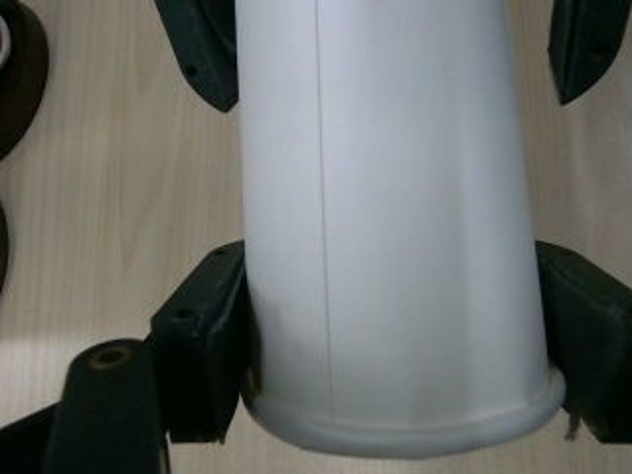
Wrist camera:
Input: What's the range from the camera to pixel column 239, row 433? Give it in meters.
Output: 0.164 meters.
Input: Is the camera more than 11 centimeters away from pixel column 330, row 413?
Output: No.
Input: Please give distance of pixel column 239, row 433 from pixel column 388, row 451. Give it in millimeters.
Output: 116 millimeters.
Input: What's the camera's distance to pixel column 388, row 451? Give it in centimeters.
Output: 6.4 centimeters.
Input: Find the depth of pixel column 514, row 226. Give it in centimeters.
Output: 6.9 centimeters.
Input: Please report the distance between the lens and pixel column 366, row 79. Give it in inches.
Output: 2.6 inches.
